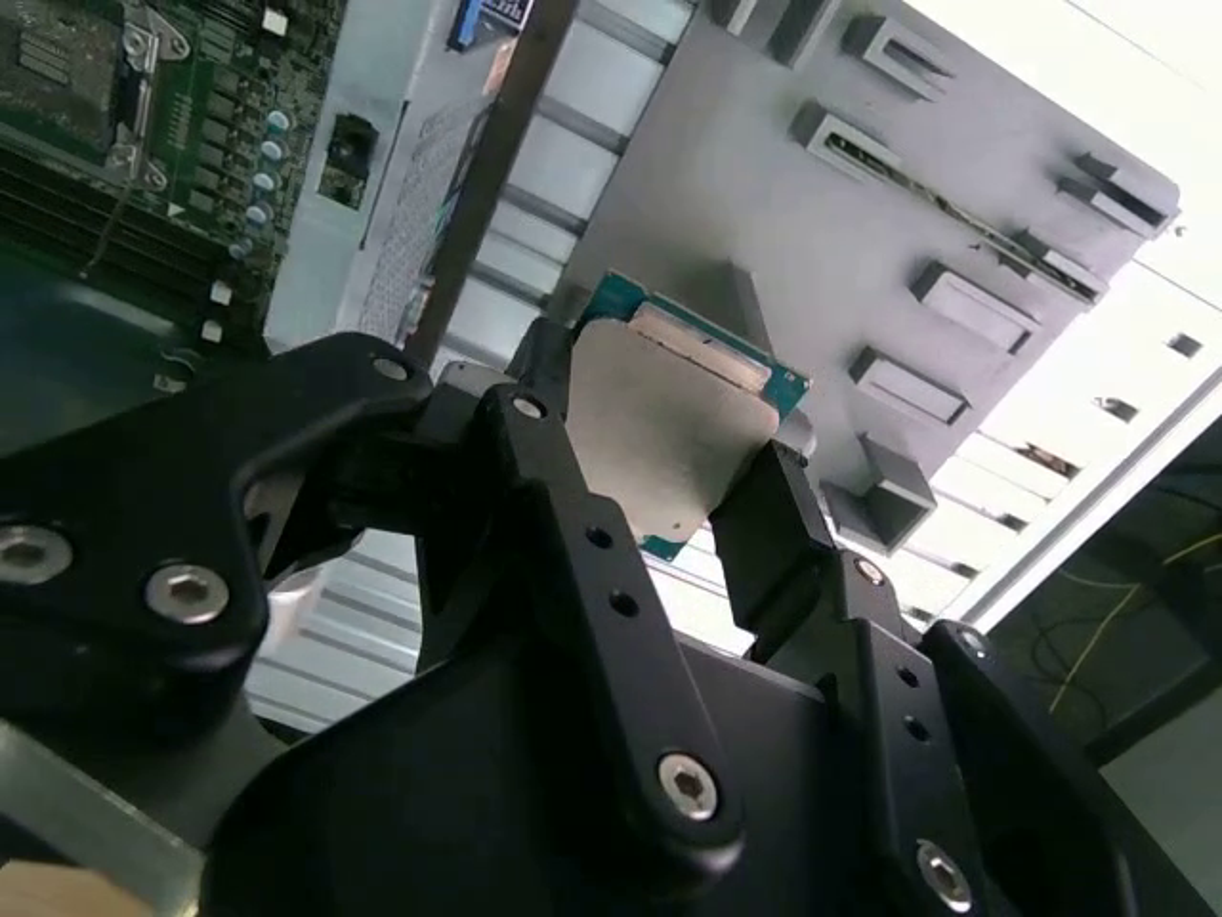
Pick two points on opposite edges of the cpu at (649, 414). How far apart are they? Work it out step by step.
Physical size ≈ 4.1 cm
Opposite edges: (571, 364), (740, 472)
Size in pixels = √((740 - 571)² + (472 - 364)²) = 201 px
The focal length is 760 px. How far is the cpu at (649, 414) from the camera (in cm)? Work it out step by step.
Distance from the camera = focal length · physical size / size in pixels = 760 · 4.1 / 201 = 15.5 cm
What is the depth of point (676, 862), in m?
0.058
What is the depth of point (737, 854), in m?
0.062
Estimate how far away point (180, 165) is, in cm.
31.4
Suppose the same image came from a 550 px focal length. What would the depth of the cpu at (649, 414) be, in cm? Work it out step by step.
Distance from the camera = focal length · physical size / size in pixels = 550 · 4.1 / 201 = 11.2 cm
